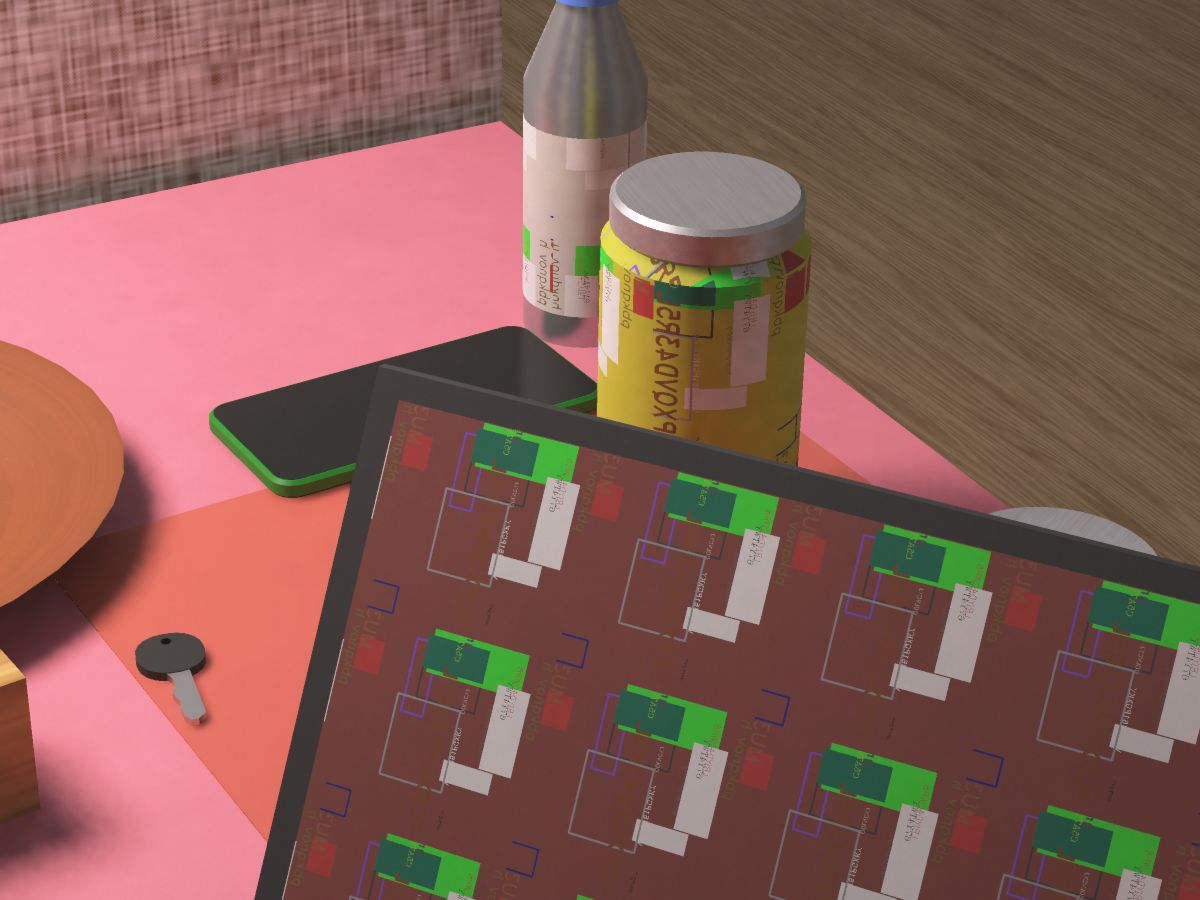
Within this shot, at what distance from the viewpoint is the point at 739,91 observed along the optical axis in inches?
121.62

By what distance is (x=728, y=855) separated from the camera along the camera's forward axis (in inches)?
28.55

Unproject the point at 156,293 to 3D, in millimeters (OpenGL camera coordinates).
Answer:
(-200, 71, -1204)

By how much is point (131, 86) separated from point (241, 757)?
0.485m

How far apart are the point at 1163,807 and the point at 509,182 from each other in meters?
0.694

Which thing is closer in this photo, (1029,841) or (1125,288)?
(1029,841)

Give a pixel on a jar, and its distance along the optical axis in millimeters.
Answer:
(706,302), 938 millimeters

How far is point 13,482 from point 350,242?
10.28 inches

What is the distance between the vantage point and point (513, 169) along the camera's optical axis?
1.327 metres

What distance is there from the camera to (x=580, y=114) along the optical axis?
3.643ft

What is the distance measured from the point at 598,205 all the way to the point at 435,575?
1.309 feet

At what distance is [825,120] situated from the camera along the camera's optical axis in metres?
3.020

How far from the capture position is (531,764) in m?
0.747

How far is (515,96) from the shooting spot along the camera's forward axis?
3065mm

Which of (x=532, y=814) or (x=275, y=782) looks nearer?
(x=532, y=814)

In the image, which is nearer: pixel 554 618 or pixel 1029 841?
pixel 1029 841

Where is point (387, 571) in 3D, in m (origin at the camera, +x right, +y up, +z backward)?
(-0.061, -0.035, -0.766)

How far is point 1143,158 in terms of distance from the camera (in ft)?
9.659
